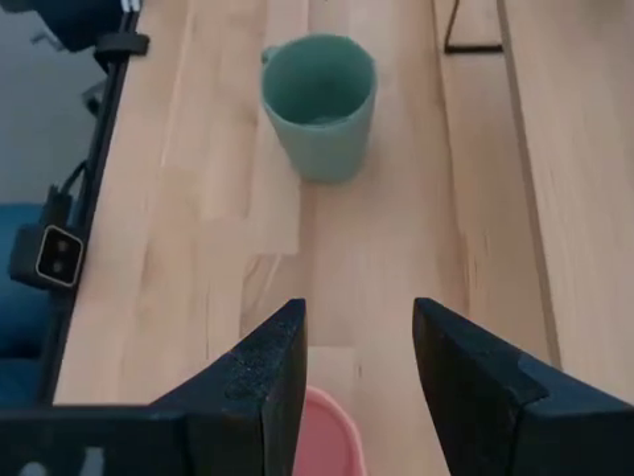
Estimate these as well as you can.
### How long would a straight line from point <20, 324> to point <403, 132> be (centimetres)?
I get 40.1 centimetres.

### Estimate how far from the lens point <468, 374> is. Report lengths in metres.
Close to 0.075 metres.

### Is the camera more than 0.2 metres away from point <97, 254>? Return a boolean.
True

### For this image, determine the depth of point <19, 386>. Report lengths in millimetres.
Around 365 millimetres.

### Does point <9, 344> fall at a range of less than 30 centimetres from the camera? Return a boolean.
False

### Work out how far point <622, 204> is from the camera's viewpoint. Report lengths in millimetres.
Close to 211 millimetres.

